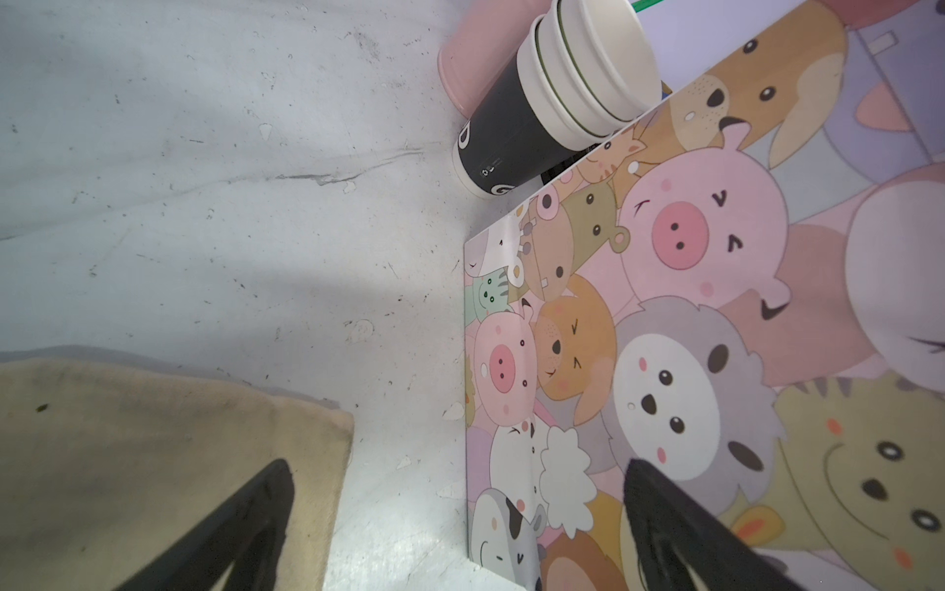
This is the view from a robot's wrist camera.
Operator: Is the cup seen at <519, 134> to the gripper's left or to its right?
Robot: right
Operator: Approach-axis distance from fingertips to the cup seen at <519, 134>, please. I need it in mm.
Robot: 189
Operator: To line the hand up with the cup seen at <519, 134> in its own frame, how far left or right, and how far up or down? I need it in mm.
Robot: right 38, up 75
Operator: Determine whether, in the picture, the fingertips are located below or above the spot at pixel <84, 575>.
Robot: above
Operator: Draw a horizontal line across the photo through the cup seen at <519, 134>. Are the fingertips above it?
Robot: no
